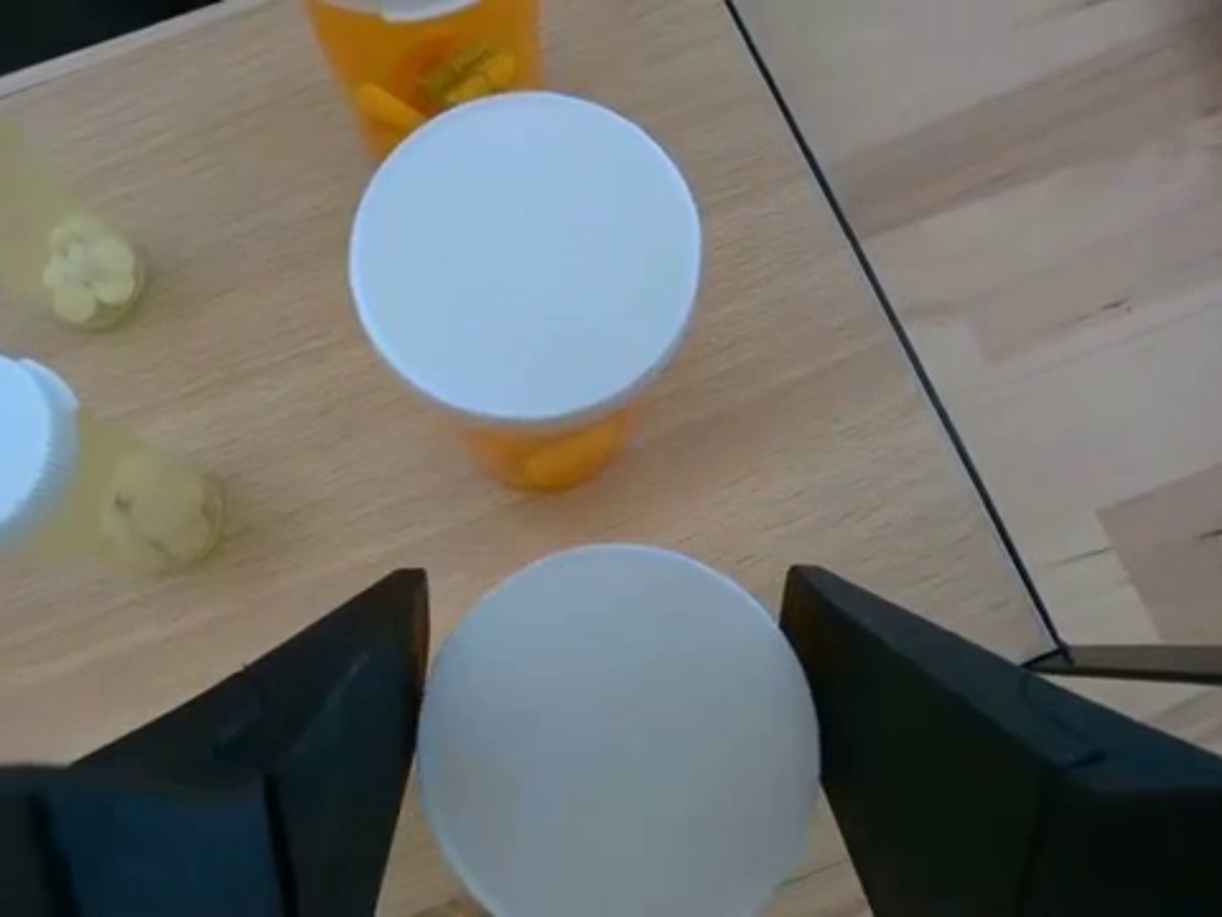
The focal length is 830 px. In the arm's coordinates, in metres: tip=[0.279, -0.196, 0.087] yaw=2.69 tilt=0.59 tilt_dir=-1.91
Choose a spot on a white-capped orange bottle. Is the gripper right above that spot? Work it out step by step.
White-capped orange bottle: at (617, 727)
Where the gripper would land: (614, 603)
Error right in the image ≈ 0.000 m
Error up in the image ≈ -0.014 m
Image right, in the arm's axes = (cos(yaw), sin(yaw)) = (cos(2.69), sin(2.69)) = (-0.900, 0.436)
Image up, in the arm's axes = (-sin(yaw), cos(yaw)) = (-0.436, -0.900)
Move = error right · image right + error up · image up = 0.000 · (-0.900, 0.436) + (-0.014) · (-0.436, -0.900) = (0.006, 0.013) m
Target = tip + move = (0.279, -0.196) + (0.006, 0.013) = (0.285, -0.183) m
Distance to move = √(0.006² + 0.013²) = 0.014 m
Lined up (within 0.02 m)? 0.014 < 0.02, so yes
